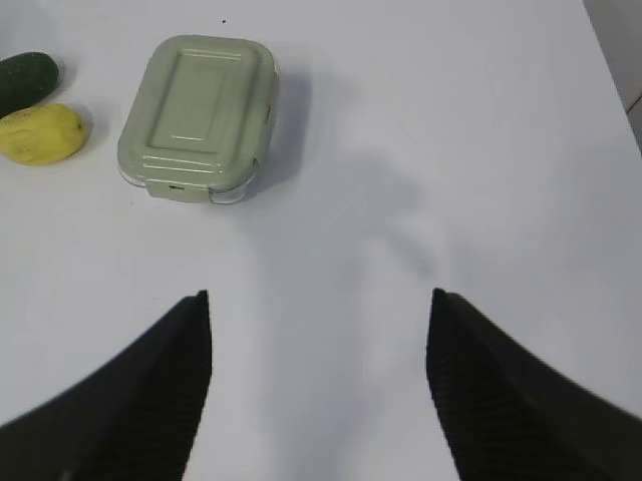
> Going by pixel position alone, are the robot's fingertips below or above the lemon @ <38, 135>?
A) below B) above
A) below
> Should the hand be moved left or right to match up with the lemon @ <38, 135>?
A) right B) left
B) left
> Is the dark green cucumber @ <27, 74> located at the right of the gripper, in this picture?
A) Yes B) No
B) No
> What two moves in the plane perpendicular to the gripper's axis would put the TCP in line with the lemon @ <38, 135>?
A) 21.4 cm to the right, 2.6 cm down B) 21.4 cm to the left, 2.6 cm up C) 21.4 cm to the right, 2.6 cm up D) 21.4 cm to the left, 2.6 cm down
D) 21.4 cm to the left, 2.6 cm down
